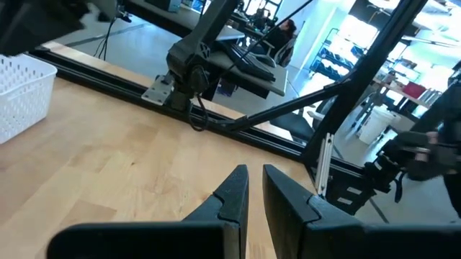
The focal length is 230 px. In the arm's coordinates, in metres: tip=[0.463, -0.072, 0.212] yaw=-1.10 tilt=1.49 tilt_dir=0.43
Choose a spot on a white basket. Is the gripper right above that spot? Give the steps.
White basket: at (24, 91)
Spot straight below the gripper: below the image
Offset right in the image ≈ -0.257 m
Offset up in the image ≈ 0.208 m
Image right, in the arm's axes = (cos(yaw), sin(yaw)) = (cos(-1.10), sin(-1.10)) = (0.454, -0.891)
Image up, in the arm's axes = (-sin(yaw), cos(yaw)) = (0.891, 0.454)
Move = offset right × image right + offset up × image up = -0.257 × (0.454, -0.891) + 0.208 × (0.891, 0.454) = (0.069, 0.323) m
Goal = tip + move = (0.463, -0.072) + (0.069, 0.323) = (0.532, 0.251) m
Distance to move = √(0.069² + 0.323²) = 0.330 m
Lined up (within 0.02 m)? 0.330 ≥ 0.02, so no
